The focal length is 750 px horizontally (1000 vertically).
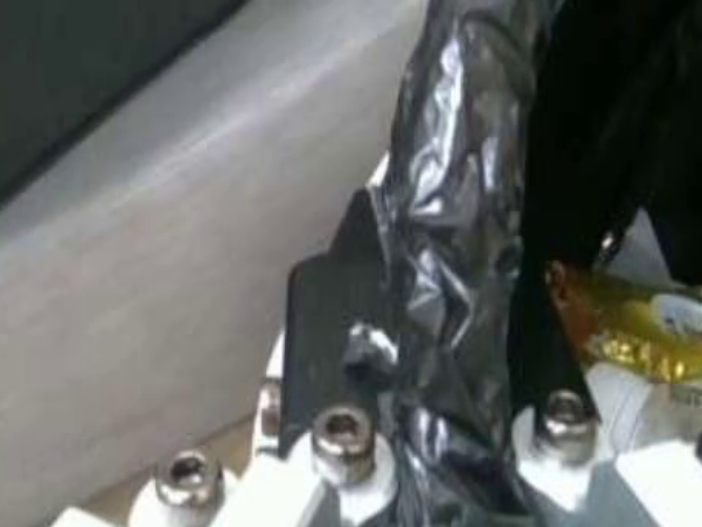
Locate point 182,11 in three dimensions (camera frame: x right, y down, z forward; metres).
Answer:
(-0.063, -0.071, 0.276)

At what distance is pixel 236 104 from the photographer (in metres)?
0.28

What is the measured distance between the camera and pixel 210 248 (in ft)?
1.01

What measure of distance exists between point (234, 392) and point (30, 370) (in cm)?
9.8

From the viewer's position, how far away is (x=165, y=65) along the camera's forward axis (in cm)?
28.3

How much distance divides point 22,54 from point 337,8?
11.7cm

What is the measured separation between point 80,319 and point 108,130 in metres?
0.07

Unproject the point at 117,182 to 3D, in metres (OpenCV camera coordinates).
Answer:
(-0.089, -0.023, 0.278)

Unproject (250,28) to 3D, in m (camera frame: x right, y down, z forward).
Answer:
(-0.040, -0.069, 0.289)

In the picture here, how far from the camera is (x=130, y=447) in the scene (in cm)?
36.8

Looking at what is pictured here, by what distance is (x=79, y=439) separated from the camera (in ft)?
1.16

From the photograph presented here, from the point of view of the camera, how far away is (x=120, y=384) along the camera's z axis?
1.105 feet

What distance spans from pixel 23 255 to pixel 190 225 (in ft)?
0.21

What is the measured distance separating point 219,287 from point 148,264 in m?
0.03

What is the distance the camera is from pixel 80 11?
25.4 centimetres

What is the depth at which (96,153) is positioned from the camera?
27.9cm

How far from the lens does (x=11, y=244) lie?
275 mm
